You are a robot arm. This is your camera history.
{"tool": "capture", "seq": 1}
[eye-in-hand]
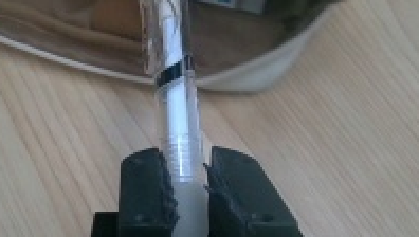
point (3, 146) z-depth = 7 in
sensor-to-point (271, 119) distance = 7 in
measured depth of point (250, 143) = 7 in
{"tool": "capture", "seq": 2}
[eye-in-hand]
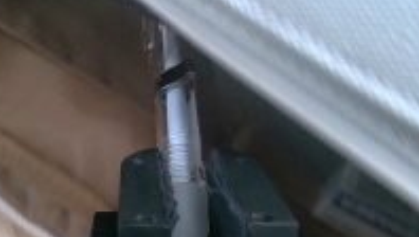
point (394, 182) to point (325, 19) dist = 1 in
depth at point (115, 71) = 6 in
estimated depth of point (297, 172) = 5 in
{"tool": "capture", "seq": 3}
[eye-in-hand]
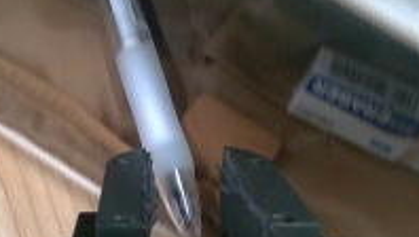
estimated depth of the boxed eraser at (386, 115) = 5 in
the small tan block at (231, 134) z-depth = 5 in
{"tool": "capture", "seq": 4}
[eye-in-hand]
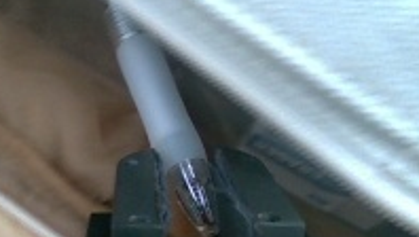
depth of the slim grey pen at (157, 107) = 4 in
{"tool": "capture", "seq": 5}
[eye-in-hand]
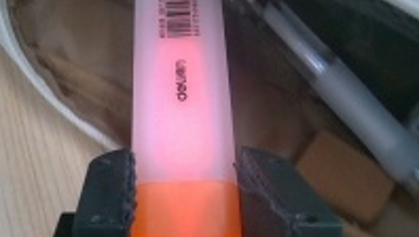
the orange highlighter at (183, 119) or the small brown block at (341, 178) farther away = The small brown block
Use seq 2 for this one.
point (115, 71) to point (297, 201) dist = 3 in
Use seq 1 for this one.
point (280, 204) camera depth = 3 in
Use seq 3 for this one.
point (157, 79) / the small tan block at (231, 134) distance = 1 in
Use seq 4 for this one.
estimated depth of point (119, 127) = 5 in
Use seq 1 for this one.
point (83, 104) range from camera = 7 in
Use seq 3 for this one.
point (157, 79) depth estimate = 5 in
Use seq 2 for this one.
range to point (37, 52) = 6 in
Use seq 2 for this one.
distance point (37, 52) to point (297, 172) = 4 in
